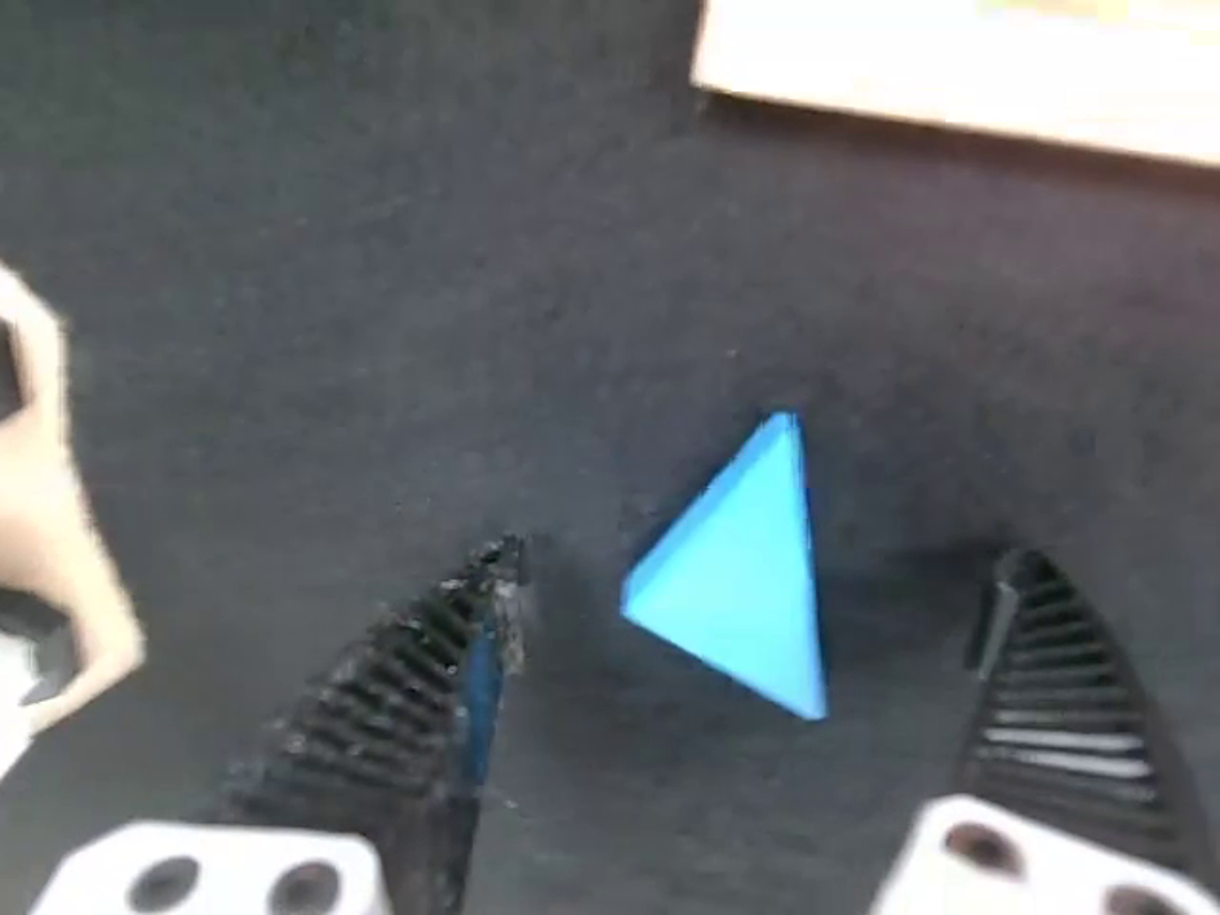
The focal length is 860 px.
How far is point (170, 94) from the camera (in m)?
0.102
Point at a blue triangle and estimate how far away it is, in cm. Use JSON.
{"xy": [742, 569], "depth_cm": 11.4}
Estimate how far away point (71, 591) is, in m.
0.138
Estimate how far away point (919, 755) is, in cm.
14.1
